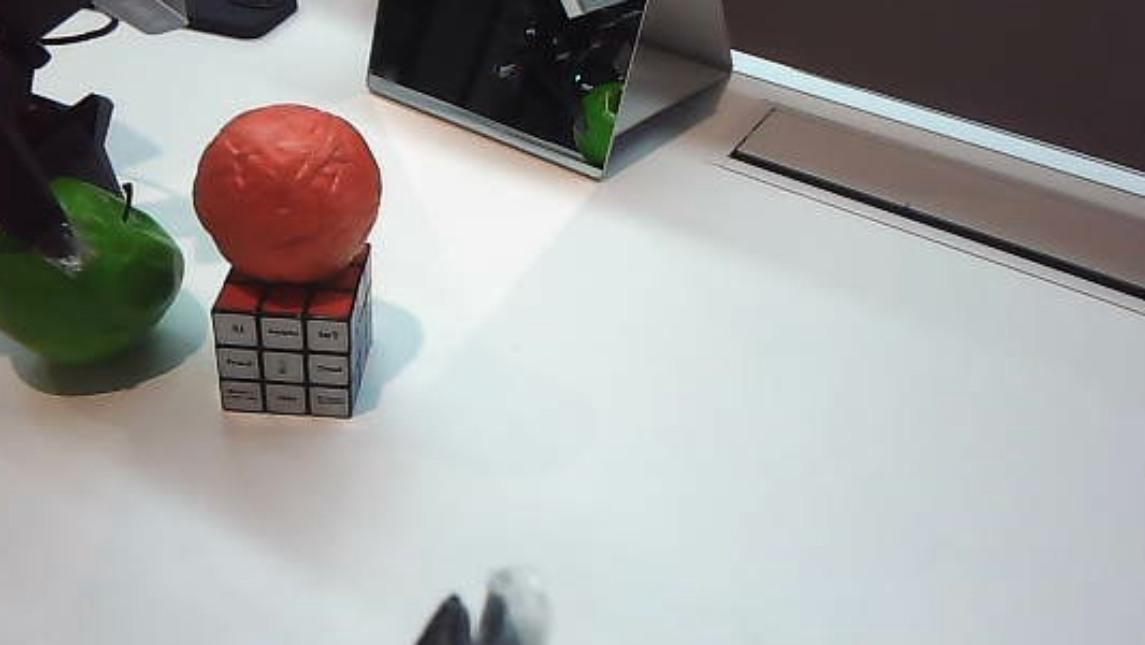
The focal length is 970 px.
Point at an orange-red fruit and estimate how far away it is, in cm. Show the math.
Pixel: (288, 181)
Edges: (194, 192), (379, 192)
Span in the image = 379 - 194 = 185 px
Real span ≈ 7.4 cm
Depth = focal length × real span / span in the image = 970 × 7.4 / 185 = 38.8 cm
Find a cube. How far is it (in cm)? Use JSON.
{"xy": [293, 342], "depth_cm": 41.2}
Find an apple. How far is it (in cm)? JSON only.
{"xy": [78, 310], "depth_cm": 41.2}
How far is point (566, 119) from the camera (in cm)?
63.5
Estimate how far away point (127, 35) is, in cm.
73.7
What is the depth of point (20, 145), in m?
0.393
